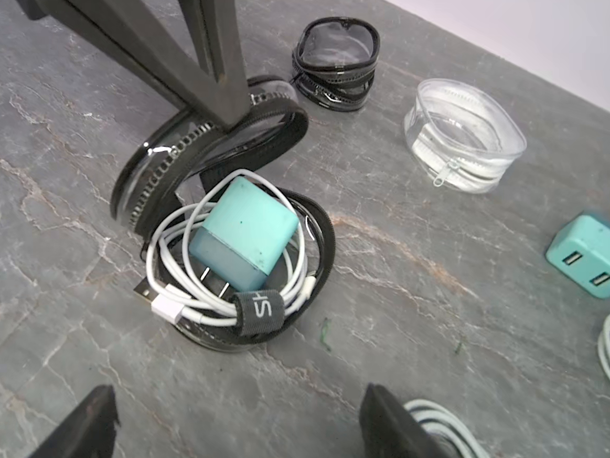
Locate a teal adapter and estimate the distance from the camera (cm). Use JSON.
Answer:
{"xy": [247, 235], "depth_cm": 14.7}

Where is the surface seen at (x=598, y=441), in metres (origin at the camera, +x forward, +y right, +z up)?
(0.218, 0.144, -0.100)

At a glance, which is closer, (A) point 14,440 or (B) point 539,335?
(A) point 14,440

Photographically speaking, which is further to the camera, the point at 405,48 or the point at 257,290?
the point at 405,48

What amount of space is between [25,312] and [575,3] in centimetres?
64.7

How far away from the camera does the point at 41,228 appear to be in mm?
175

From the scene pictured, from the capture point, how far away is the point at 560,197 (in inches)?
14.03

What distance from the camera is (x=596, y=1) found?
1.590 ft

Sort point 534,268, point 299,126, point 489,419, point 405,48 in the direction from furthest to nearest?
1. point 405,48
2. point 534,268
3. point 489,419
4. point 299,126

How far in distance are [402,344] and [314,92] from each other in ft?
0.717

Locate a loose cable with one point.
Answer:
(444, 426)

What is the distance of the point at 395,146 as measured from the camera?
0.332 m

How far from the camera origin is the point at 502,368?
0.225 meters

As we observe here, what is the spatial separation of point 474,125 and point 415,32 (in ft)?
0.790

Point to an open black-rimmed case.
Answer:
(320, 250)

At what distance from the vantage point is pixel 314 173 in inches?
10.90

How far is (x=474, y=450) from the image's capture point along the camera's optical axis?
188 mm

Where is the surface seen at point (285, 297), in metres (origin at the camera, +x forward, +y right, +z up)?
(0.151, -0.009, -0.027)

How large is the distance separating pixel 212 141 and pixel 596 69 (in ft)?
1.877

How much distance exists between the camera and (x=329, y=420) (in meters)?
0.174

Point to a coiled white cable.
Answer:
[182, 230]
